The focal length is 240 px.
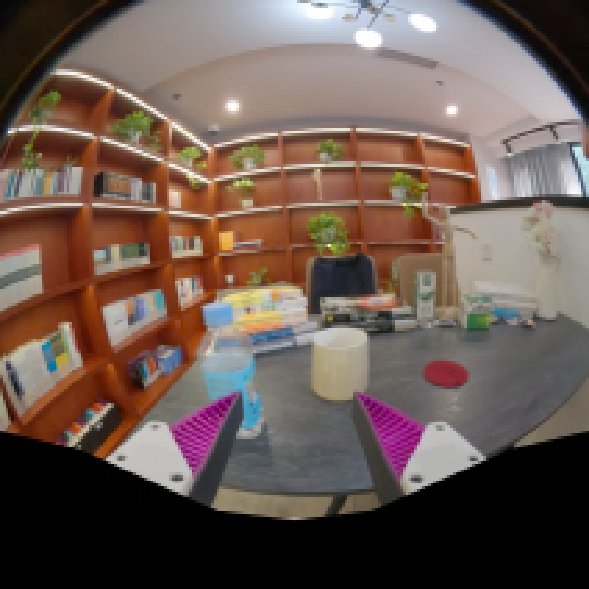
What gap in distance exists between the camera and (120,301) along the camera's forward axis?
1.31 metres

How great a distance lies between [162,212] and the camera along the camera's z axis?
168.6cm

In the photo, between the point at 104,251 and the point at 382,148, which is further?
the point at 382,148

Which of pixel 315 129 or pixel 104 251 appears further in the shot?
pixel 315 129

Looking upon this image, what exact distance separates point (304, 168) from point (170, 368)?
2322 mm

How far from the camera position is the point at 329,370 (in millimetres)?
318

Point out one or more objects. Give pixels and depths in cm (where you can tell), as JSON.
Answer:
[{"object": "red round coaster", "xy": [445, 373], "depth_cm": 33.7}, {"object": "grey table", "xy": [498, 379]}, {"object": "cream-coloured cup", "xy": [340, 365], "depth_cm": 31.2}]

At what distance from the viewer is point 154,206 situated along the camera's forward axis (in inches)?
60.77

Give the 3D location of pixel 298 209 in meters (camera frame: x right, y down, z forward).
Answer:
(0.045, -0.936, 2.571)

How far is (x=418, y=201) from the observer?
224.8 cm

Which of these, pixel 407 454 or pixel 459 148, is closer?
pixel 407 454

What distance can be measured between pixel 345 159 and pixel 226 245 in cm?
170.1

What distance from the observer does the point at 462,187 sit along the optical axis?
2.23 meters

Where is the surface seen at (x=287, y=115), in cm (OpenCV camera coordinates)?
(-8.0, -196.8, 212.0)

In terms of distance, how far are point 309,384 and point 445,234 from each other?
1.709ft

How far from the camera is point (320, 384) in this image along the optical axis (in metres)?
0.33

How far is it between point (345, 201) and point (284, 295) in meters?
2.12

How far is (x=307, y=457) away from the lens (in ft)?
0.72
